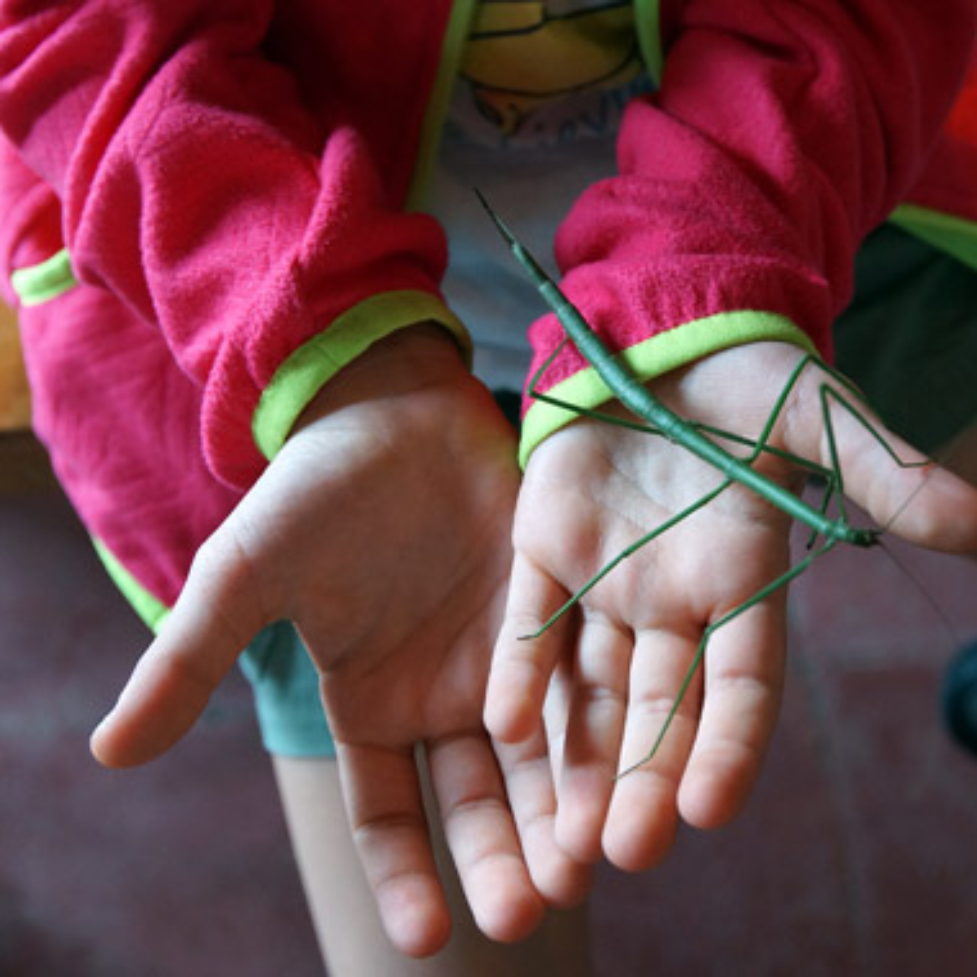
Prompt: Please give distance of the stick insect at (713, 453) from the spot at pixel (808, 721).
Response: 364 mm

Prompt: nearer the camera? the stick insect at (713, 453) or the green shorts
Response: The stick insect

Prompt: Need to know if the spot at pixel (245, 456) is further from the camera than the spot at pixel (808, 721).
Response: No

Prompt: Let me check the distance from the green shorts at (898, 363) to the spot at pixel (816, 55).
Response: 93 mm

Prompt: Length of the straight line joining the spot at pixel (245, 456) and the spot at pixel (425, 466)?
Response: 48 mm

